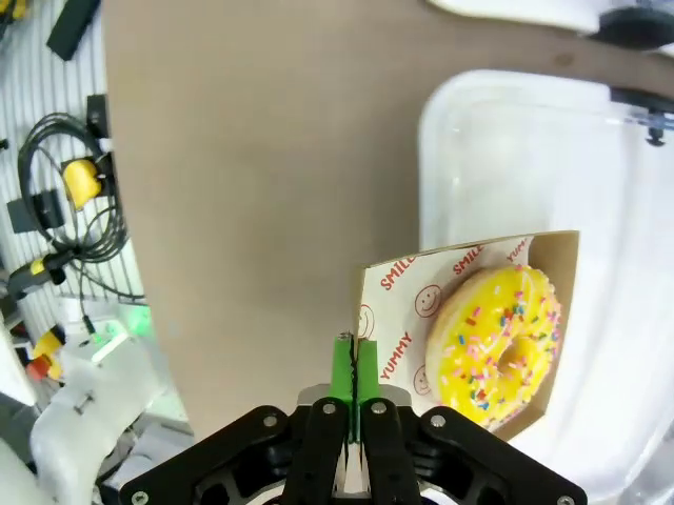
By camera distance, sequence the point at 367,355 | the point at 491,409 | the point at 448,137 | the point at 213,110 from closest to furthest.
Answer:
the point at 367,355
the point at 491,409
the point at 448,137
the point at 213,110

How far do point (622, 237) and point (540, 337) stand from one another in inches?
5.42

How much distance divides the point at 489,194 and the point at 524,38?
11.3 centimetres

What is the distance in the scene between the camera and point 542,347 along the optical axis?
0.184 meters

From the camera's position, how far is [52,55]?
0.388 metres

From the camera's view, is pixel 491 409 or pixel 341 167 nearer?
pixel 491 409

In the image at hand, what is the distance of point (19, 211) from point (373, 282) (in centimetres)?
65.3

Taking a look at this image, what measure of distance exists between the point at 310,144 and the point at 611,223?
231 mm

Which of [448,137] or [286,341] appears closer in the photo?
[448,137]

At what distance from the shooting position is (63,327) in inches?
22.00

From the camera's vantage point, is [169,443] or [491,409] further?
[169,443]

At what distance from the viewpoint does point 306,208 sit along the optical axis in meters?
0.276

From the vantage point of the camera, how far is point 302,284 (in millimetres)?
302

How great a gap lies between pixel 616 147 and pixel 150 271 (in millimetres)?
398

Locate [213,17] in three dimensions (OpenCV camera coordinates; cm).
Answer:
(-9.0, -17.7, 22.7)

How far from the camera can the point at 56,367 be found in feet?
1.834

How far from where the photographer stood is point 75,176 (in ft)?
1.363

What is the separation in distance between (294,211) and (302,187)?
0.065 feet

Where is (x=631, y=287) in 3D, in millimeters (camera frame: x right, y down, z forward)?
(243, 22, 251)

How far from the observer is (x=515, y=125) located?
0.719ft

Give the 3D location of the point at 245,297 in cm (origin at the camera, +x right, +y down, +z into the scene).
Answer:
(-7.8, 3.0, 31.6)

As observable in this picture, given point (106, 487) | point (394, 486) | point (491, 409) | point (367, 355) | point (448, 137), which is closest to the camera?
point (394, 486)

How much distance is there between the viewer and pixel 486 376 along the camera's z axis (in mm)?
165
